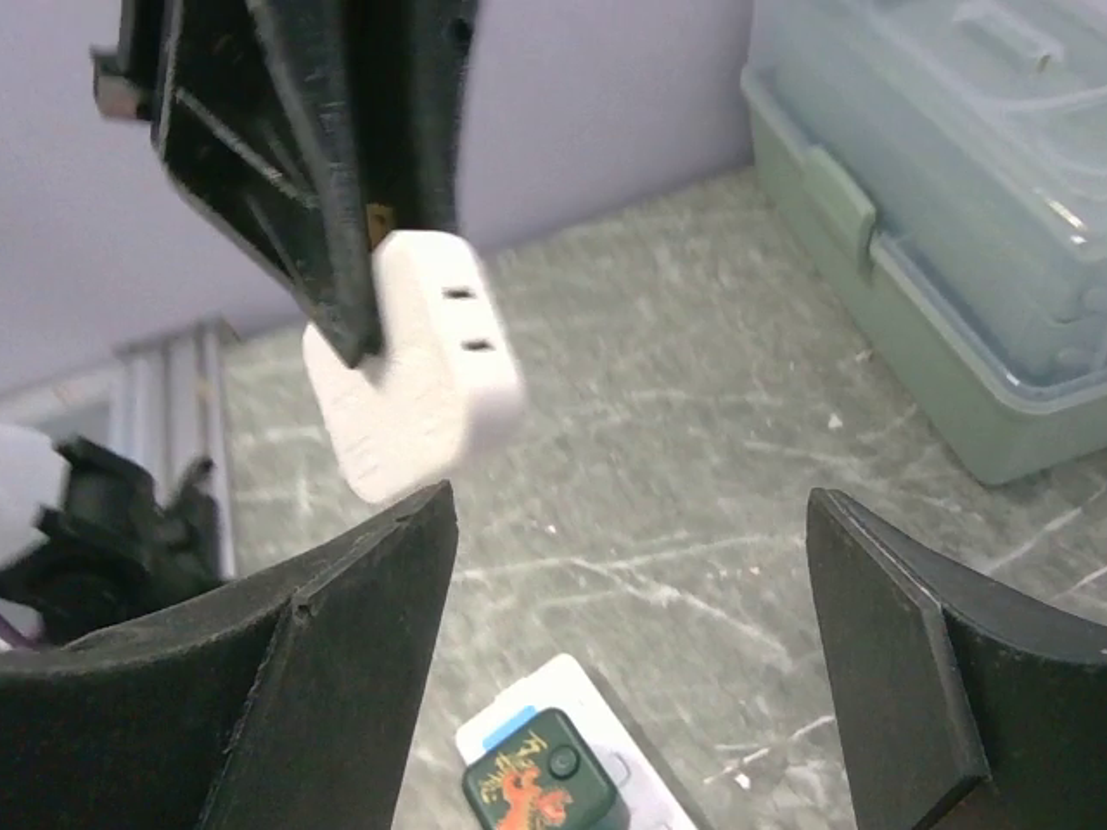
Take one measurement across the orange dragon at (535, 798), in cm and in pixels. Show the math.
Actual size ≈ 3.0 cm
Edge pixels: (504, 798), (569, 798)
Size in the image = 569 − 504 = 65 px
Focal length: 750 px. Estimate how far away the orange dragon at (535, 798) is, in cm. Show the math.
Distance = focal length × actual size / size in the image = 750 × 3.0 / 65 = 34.6 cm
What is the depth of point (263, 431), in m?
0.606
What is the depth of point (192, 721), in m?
0.067
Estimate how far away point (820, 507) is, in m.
0.137
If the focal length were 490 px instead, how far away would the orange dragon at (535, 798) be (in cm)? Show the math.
Distance = focal length × actual size / size in the image = 490 × 3.0 / 65 = 22.6 cm
